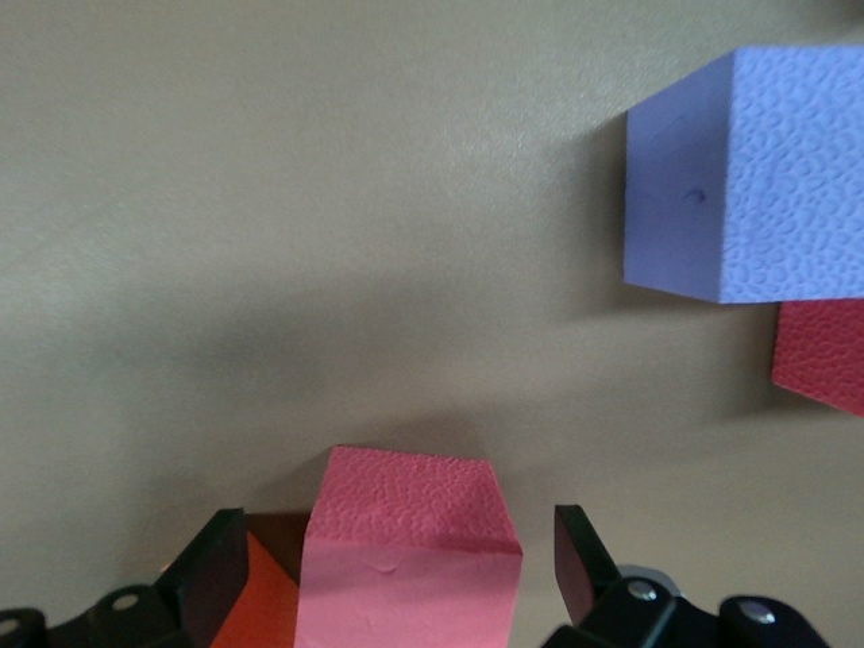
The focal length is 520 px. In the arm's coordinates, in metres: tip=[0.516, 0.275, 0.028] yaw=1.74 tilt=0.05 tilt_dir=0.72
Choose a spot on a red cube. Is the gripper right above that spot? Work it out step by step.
Red cube: pixel (404, 559)
Where the gripper would land: (400, 516)
Gap right in the image ~ 0.001 m
Gap up in the image ~ 0.003 m
Image right, in the arm's axes = (cos(yaw), sin(yaw)) = (cos(1.74), sin(1.74)) = (-0.168, 0.986)
Image up, in the arm's axes = (-sin(yaw), cos(yaw)) = (-0.986, -0.168)
Move = gap right * image right + gap up * image up = 0.001 * (-0.168, 0.986) + 0.003 * (-0.986, -0.168) = (-0.003, 0.000) m
Goal = tip + move = (0.516, 0.275) + (-0.003, 0.000) = (0.513, 0.275) m
Length of the move = sqrt((-0.003)**2 + 0.000**2) = 0.003 m
Lined up (within 0.02 m)? 0.003 < 0.02, so yes
